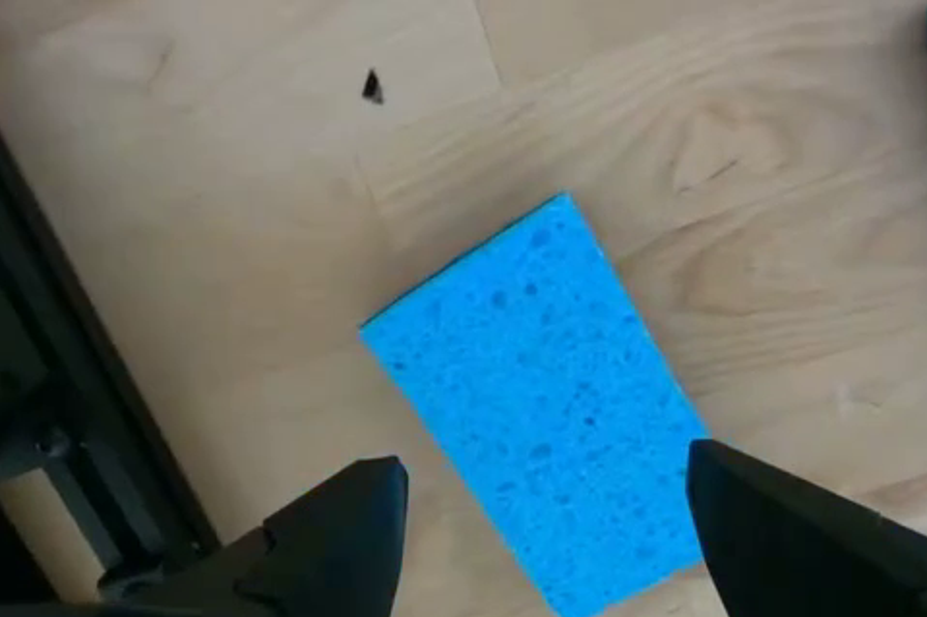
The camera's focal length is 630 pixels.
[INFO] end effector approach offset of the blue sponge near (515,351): 5 cm
